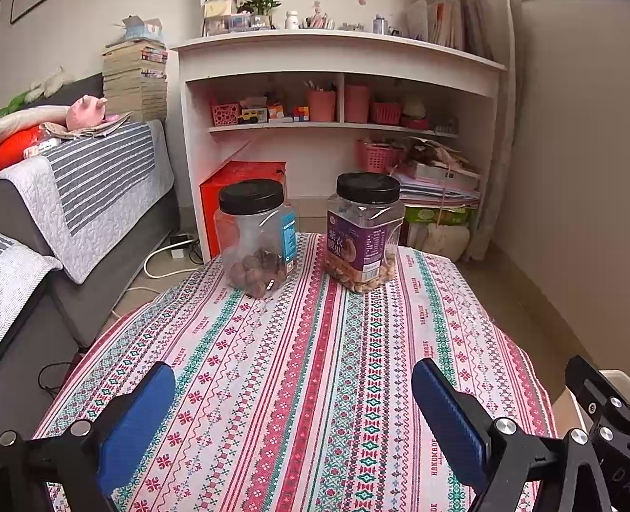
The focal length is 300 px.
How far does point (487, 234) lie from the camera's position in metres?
0.972

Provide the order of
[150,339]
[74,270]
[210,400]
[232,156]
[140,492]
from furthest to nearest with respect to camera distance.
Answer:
1. [232,156]
2. [74,270]
3. [150,339]
4. [210,400]
5. [140,492]

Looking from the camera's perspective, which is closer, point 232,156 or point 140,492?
point 140,492

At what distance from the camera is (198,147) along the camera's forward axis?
2.953ft

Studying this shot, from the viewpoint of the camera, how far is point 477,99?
2.872ft

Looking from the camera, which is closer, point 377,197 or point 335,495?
point 335,495

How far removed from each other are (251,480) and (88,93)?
1280 millimetres

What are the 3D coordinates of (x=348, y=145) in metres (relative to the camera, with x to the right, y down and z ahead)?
(0.150, -0.477, 1.240)

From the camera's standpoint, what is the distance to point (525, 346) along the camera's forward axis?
68.8 cm

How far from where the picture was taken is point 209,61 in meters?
0.684

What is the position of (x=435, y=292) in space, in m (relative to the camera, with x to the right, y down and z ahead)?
(0.194, 0.055, 0.453)

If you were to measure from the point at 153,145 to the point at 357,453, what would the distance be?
1101 mm

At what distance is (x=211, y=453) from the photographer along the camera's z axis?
0.234m

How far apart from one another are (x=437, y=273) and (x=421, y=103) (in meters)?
0.785

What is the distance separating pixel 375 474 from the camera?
224 millimetres

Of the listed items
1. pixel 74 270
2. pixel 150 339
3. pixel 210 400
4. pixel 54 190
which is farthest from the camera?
pixel 74 270

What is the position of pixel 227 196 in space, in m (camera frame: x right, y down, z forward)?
(-0.119, -0.083, 0.395)

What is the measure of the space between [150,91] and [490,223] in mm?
1324

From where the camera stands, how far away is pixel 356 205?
410 mm

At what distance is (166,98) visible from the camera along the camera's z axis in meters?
1.040

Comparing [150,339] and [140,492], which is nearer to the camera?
[140,492]

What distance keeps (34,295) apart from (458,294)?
2.714ft

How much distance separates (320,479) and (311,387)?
112 millimetres
